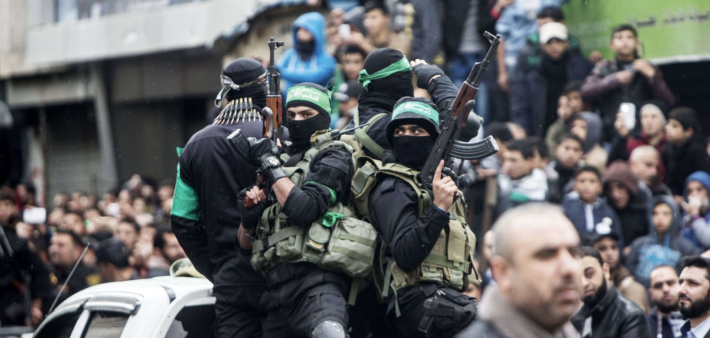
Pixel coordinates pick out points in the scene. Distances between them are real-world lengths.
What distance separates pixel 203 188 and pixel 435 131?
1.64 meters

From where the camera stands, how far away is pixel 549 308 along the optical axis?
5.23m

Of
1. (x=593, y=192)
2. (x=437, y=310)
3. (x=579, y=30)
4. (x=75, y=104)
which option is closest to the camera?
(x=437, y=310)

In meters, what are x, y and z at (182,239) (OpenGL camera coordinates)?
(-0.98, -0.40, -10.49)

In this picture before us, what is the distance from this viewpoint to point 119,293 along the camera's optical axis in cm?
1070

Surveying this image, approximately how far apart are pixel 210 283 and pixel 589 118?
6096 millimetres

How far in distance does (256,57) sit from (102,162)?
21.3 meters

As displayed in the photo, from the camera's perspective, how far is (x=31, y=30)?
43000mm

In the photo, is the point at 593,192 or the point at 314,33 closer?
the point at 593,192

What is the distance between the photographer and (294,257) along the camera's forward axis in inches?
354

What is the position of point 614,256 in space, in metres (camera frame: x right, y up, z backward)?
(1.84, -0.62, -13.16)

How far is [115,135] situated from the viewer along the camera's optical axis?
3925 cm

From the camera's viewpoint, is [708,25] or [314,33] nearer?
[708,25]

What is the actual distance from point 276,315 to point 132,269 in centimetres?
962

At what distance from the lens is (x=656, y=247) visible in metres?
13.5

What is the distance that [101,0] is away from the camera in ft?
129

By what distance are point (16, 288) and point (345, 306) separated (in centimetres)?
1070

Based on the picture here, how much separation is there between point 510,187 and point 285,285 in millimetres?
6673

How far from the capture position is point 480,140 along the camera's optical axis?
9.34 metres

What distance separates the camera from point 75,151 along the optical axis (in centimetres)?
4369

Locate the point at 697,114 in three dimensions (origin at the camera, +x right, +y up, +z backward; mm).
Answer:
(3394, 540, -18391)

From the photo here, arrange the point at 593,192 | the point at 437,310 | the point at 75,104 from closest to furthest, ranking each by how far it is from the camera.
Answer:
the point at 437,310 → the point at 593,192 → the point at 75,104

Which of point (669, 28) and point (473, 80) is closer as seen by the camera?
point (473, 80)
